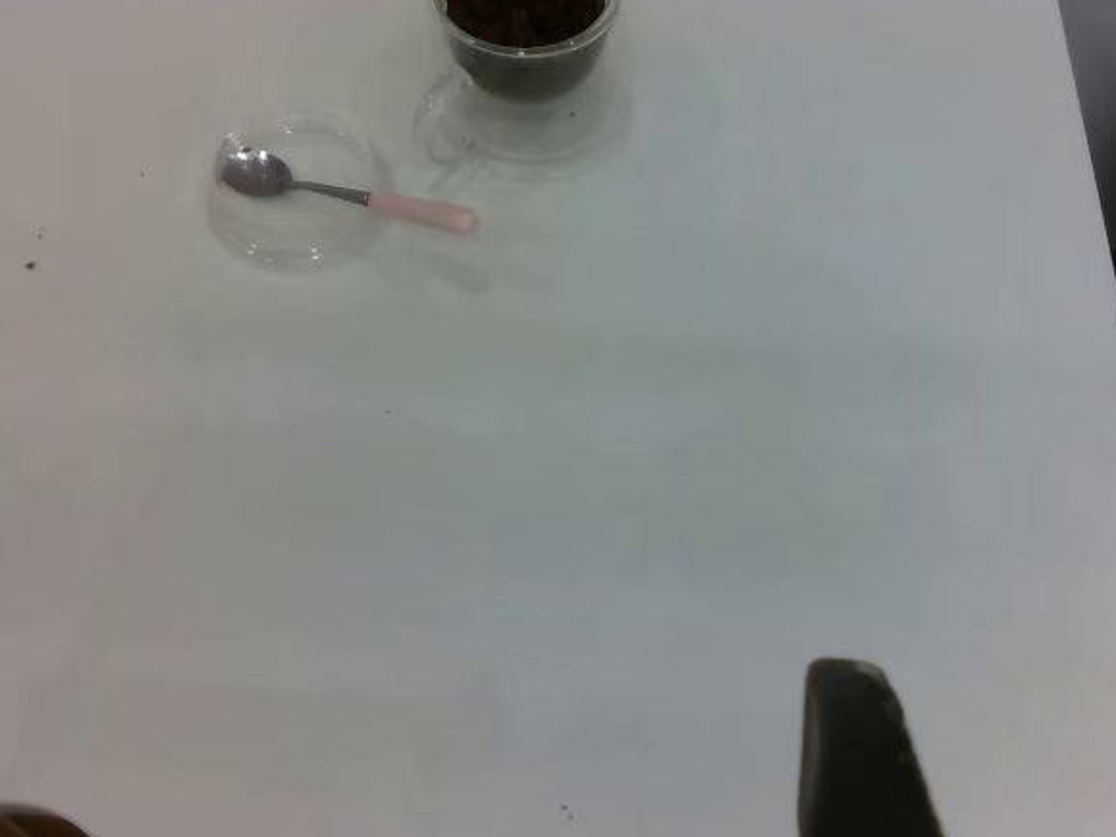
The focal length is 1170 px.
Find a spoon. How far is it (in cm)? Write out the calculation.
Position in the image: (259, 174)
Edges: (223, 165), (477, 222)
Size in the image = √((477 − 223)² + (222 − 165)²) = 260 px
Real size ≈ 12.8 cm
Depth = focal length × real size / size in the image = 1170 × 12.8 / 260 = 57.6 cm
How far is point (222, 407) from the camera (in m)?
0.517
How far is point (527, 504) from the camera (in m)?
0.499
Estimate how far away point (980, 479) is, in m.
0.513
